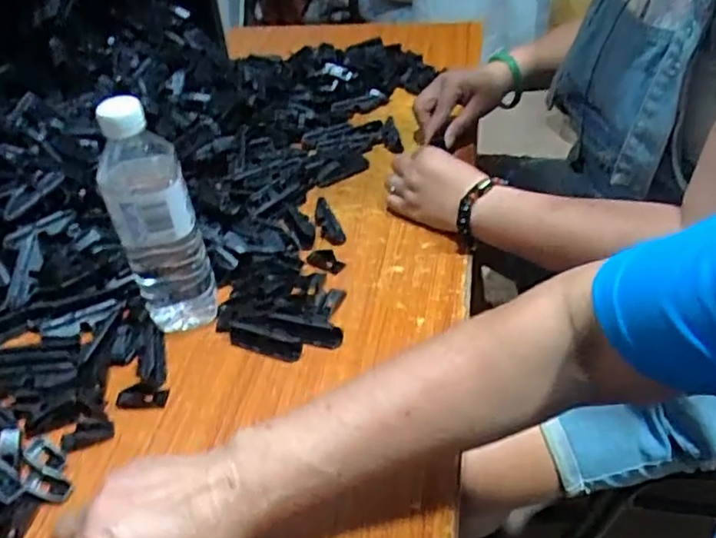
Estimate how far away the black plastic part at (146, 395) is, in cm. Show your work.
Edge pixels: (117, 395), (169, 395)
True span ~ 4.2 cm
Span in the image = 169 - 117 = 52 px
Focal length ~ 620 px
Distance from the camera = focal length * true span / span in the image = 620 * 4.2 / 52 = 50.1 cm
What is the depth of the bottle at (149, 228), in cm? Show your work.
Edge pixels: (116, 95), (189, 330)
True span ~ 20.8 cm
Span in the image = sqrt((189 - 116)**2 + (330 - 95)**2) = 246 px
Distance from the camera = focal length * true span / span in the image = 620 * 20.8 / 246 = 52.4 cm
